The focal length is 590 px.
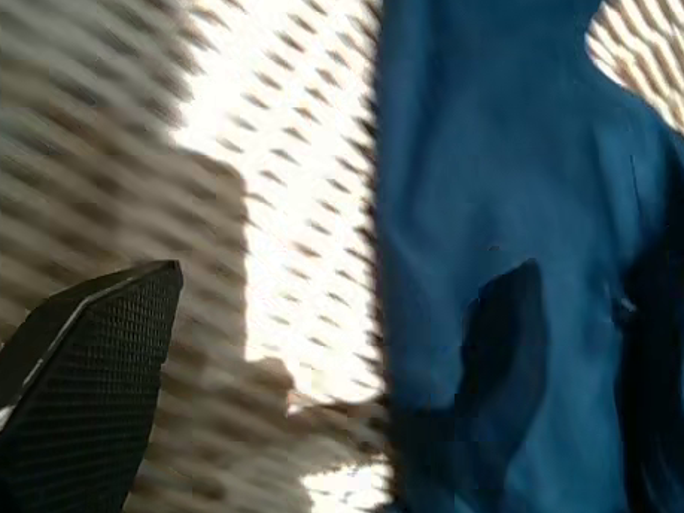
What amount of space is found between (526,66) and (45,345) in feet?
0.394

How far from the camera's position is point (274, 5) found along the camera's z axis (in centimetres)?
12.0

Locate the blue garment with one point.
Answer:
(532, 213)

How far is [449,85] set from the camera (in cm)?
13.5

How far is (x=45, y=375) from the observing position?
6.7cm

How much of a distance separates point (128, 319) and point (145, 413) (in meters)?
0.017

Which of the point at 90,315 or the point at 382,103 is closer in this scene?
the point at 90,315

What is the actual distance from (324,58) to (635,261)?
0.094 metres

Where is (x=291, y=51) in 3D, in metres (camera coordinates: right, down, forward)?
(-0.011, -0.043, 0.122)

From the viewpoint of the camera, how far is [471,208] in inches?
5.27

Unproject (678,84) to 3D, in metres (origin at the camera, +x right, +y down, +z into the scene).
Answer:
(0.101, -0.052, 0.166)

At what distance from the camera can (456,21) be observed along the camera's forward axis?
0.135 m

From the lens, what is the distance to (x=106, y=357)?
0.079 m

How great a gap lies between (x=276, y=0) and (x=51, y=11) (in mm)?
43

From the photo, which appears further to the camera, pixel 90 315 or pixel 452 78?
pixel 452 78

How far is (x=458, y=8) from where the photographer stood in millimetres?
134

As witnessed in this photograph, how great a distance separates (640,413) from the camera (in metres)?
0.149
